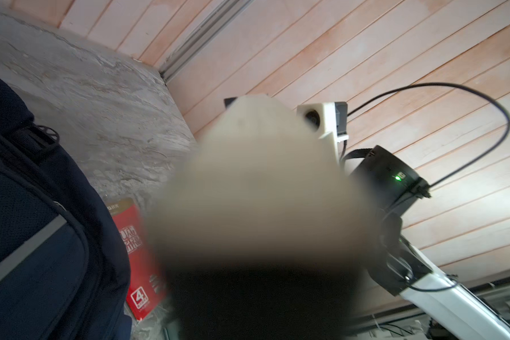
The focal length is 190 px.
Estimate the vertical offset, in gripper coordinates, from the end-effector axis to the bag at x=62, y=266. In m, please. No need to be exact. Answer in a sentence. The TCP, moving up or down in the end effector's frame to center on the bag at x=62, y=266, needs to go 0.07 metres down.
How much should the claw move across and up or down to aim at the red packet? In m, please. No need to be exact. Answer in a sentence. To line the gripper up with the red packet, it should move 0.17 metres to the left and 0.19 metres down.
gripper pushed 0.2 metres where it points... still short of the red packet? no
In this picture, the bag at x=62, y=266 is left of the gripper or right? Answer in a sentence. To bring the tool in line with the bag, nudge it left.
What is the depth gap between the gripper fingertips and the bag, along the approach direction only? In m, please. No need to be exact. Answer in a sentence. For the fingertips to be even with the bag, the arm must advance 0.07 metres.
